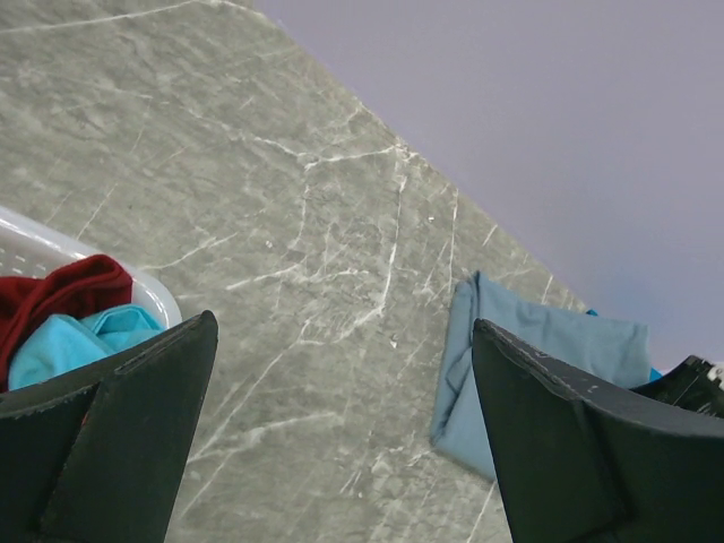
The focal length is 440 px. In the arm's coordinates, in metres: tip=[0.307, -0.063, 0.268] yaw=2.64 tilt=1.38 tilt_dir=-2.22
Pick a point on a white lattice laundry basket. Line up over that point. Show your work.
White lattice laundry basket: at (34, 249)
Where the gripper would land: (146, 410)
Offset right in the image ~ -0.096 m
Offset up in the image ~ 0.064 m
Image right, in the arm's axes = (cos(yaw), sin(yaw)) = (cos(2.64), sin(2.64)) = (-0.877, 0.481)
Image up, in the arm's axes = (-sin(yaw), cos(yaw)) = (-0.481, -0.877)
Move = offset right * image right + offset up * image up = -0.096 * (-0.877, 0.481) + 0.064 * (-0.481, -0.877) = (0.053, -0.102) m
Goal = tip + move = (0.307, -0.063) + (0.053, -0.102) = (0.360, -0.165) m
Distance to move = sqrt(0.053**2 + (-0.102)**2) = 0.115 m
Lined up to begin with (within 0.02 m)? 0.115 >= 0.02, so no
